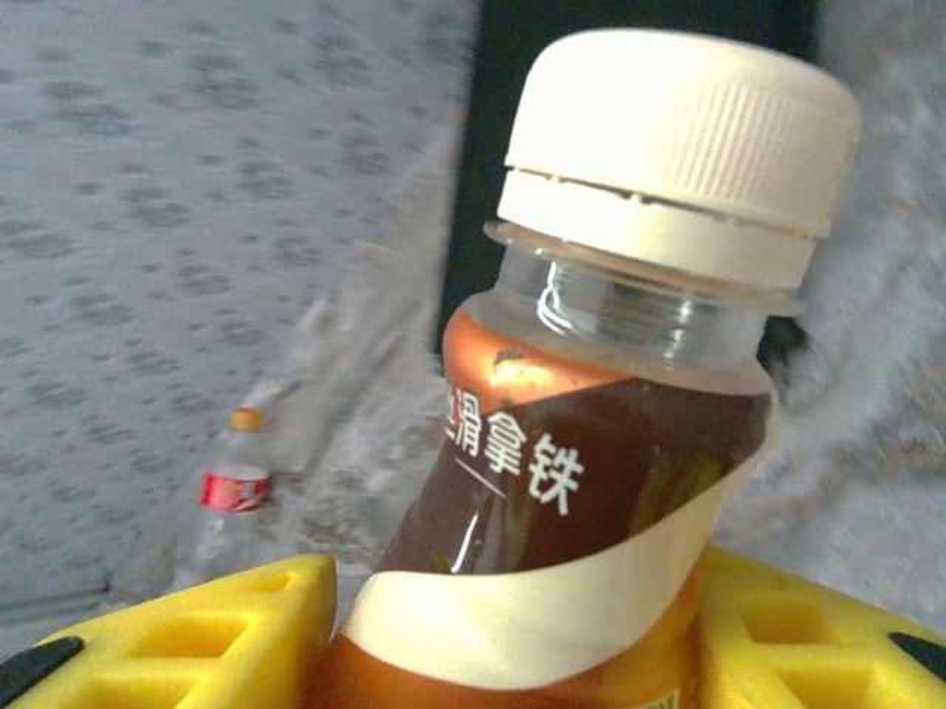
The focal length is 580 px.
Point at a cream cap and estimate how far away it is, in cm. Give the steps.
Pixel: (691, 154)
Edges: (652, 264), (710, 38)
Apparent size = sqrt((710 - 652)^2 + (264 - 38)^2) = 233 px
Real size ≈ 2.4 cm
Depth = focal length * real size / apparent size = 580 * 2.4 / 233 = 6.0 cm
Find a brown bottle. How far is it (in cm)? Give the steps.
Pixel: (534, 582)
Edges: (446, 354), (766, 443)
Apparent size = sqrt((766 - 446)^2 + (443 - 354)^2) = 332 px
Real size ≈ 3.8 cm
Depth = focal length * real size / apparent size = 580 * 3.8 / 332 = 6.6 cm
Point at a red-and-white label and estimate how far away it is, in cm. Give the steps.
Pixel: (222, 494)
Edges: (201, 489), (265, 496)
Apparent size = sqrt((265 - 201)^2 + (496 - 489)^2) = 64 px
Real size ≈ 5.9 cm
Depth = focal length * real size / apparent size = 580 * 5.9 / 64 = 53.5 cm
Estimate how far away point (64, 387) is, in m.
0.544
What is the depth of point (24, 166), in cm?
38.9
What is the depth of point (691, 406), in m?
0.061
